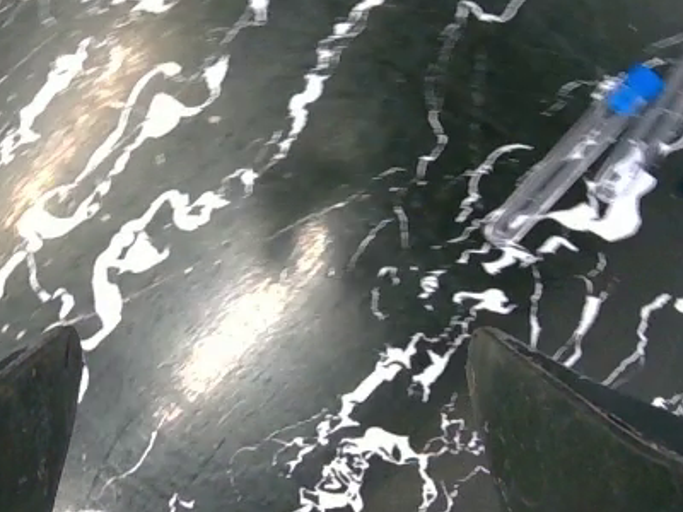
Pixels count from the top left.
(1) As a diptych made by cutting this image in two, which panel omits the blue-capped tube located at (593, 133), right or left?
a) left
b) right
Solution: a)
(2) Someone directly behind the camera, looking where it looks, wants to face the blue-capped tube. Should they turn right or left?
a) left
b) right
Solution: b)
